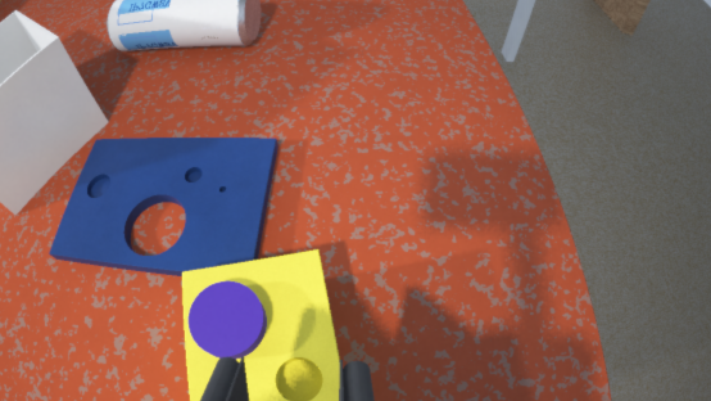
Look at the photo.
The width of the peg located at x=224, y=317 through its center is 3 cm.
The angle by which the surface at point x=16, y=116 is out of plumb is 0°.
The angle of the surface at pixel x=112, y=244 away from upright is 90°.
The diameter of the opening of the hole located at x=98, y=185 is 2 cm.
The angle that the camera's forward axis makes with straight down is 32°.
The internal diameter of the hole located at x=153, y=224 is 4 cm.
